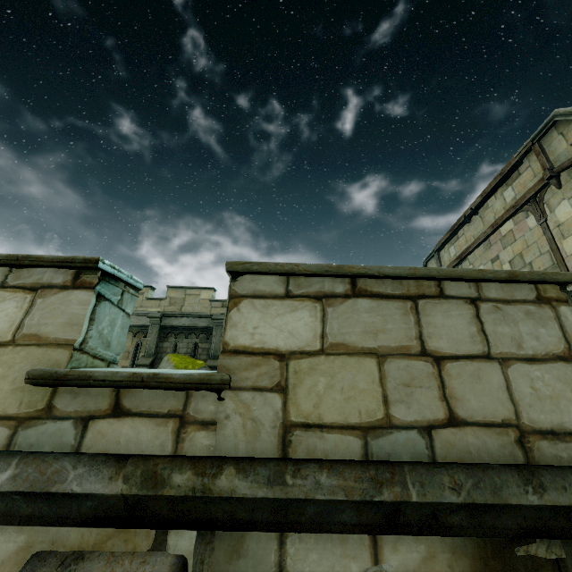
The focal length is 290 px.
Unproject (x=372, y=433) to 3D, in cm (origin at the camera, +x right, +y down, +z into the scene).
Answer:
(50, 85, 166)

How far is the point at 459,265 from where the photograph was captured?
15.6 metres

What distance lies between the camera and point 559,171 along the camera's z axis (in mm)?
9867

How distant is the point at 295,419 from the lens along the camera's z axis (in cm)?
168

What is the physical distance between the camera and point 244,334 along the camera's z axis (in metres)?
1.88

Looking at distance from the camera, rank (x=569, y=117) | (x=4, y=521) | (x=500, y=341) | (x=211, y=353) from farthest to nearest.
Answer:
(x=211, y=353)
(x=569, y=117)
(x=500, y=341)
(x=4, y=521)

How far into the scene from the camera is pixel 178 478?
141cm

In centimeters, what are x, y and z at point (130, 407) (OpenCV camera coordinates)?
(-91, 72, 169)

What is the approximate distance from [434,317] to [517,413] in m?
0.70

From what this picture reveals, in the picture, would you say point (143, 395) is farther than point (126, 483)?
Yes

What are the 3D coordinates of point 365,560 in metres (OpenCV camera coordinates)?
(0.39, 1.35, 1.41)

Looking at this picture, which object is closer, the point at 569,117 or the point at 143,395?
the point at 143,395

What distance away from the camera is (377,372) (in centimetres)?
180

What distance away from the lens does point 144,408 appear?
1.68 metres

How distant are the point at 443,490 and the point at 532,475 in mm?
477

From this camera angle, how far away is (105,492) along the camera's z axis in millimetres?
1385

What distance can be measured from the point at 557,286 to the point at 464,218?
49.9 feet

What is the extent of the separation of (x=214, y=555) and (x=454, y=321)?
1939mm

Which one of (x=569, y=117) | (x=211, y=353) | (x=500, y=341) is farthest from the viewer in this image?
(x=211, y=353)

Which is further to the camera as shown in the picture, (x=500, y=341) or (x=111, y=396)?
(x=500, y=341)

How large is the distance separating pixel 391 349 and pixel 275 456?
0.96m

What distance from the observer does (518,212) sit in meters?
11.7

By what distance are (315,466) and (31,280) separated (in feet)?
7.37
